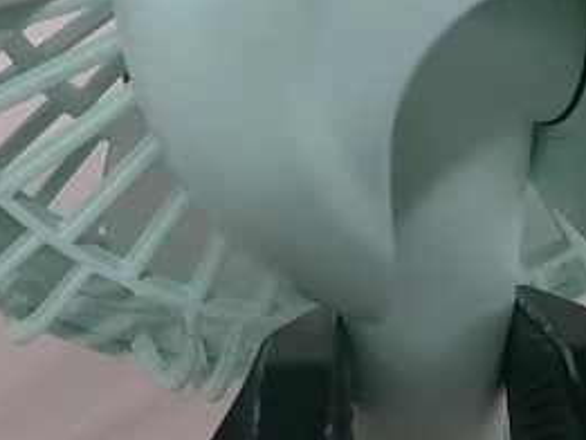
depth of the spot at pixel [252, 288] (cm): 10.2
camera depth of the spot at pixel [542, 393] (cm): 7.4
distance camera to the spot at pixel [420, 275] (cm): 7.7
